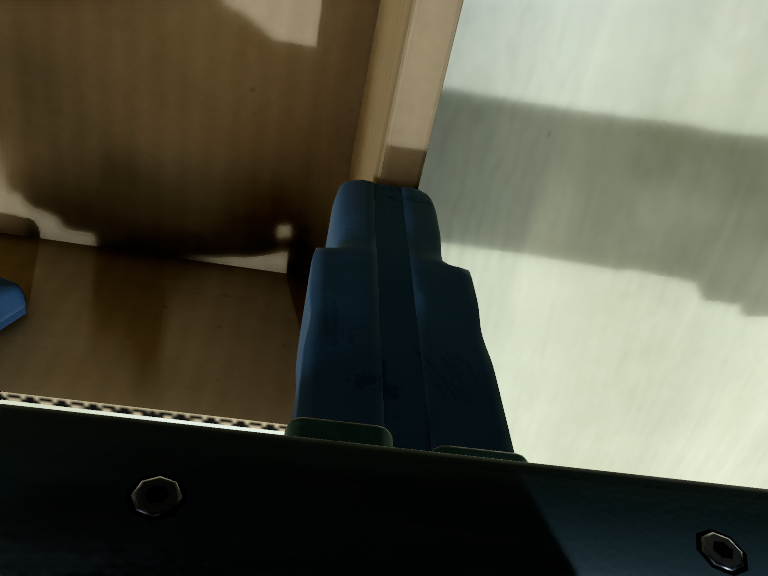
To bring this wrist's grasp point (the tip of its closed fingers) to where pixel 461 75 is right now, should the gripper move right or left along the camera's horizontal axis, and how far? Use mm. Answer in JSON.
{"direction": "right", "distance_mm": 24}

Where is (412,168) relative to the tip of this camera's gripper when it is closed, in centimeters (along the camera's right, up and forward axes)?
(0.7, 1.1, -0.7)

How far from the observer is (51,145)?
0.217m

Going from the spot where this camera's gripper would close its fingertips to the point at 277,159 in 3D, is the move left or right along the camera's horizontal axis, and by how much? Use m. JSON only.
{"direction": "left", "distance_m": 0.032}

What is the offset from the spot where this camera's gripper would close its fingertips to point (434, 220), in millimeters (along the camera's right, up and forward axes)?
(11, 0, -15)

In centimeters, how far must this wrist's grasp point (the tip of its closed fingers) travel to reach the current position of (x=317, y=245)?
9.0

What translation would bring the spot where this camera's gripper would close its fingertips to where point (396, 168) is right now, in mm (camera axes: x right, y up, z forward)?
(4, 11, -7)

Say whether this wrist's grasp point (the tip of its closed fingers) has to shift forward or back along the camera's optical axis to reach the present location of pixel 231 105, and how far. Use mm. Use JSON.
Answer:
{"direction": "forward", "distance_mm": 60}

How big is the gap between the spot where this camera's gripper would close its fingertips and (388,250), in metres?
0.029

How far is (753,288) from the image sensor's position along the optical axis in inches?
10.20

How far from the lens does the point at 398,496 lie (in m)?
0.063

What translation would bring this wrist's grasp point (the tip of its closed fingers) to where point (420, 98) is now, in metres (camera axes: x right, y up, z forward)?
(0.008, 0.023, -0.015)

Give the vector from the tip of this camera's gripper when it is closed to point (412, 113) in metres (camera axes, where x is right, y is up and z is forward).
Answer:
(0.007, 0.021, -0.014)

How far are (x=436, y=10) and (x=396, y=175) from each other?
0.033 metres

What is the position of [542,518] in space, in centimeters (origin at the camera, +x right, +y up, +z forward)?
(1.4, -2.1, 6.4)

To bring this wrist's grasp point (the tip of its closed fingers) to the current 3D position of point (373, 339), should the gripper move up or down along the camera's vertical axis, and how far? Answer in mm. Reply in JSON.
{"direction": "down", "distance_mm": 21}

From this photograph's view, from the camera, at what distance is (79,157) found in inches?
8.65

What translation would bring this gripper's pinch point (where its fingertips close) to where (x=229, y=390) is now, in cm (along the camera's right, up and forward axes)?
(-4.1, -4.2, 4.2)
